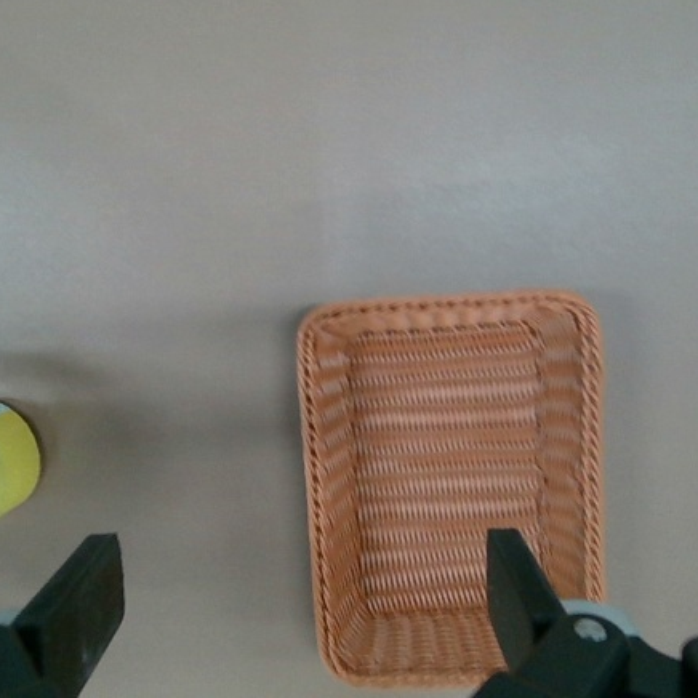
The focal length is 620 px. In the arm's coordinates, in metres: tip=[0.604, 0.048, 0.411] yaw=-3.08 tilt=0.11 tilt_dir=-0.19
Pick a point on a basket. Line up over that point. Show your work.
Basket: at (450, 410)
Going straight down, the gripper lands at: (376, 342)
Offset right in the image ≈ 0.066 m
Offset up in the image ≈ -0.063 m
Image right, in the arm's axes = (cos(yaw), sin(yaw)) = (cos(-3.08), sin(-3.08)) = (-0.998, -0.062)
Image up, in the arm's axes = (-sin(yaw), cos(yaw)) = (0.062, -0.998)
Move = offset right × image right + offset up × image up = 0.066 × (-0.998, -0.062) + (-0.063) × (0.062, -0.998) = (-0.070, 0.059) m
New position = tip + move = (0.604, 0.048) + (-0.070, 0.059) = (0.534, 0.107) m
Length of the move = √((-0.070)² + 0.059²) = 0.092 m
Lined up to begin with (within 0.02 m)? 0.092 ≥ 0.02, so no
